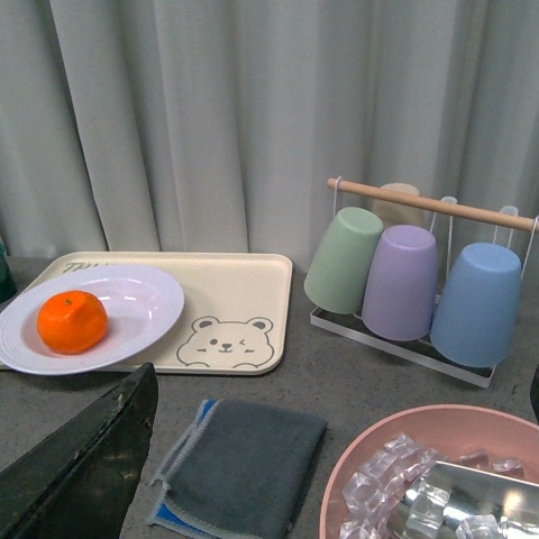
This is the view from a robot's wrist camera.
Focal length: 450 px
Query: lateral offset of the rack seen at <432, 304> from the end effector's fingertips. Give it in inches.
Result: Should be 5.2in right.
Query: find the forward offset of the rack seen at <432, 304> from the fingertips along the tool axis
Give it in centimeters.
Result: 31.3cm more.
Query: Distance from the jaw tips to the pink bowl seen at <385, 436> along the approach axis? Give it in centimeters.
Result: Roughly 14.6cm ahead of the tips.
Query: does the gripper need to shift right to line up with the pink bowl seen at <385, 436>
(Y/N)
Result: Y.
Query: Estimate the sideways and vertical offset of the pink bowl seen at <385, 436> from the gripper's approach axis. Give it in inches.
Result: Shift 2.2in right and 7.6in down.
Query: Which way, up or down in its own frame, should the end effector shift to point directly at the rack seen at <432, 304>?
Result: Move down.
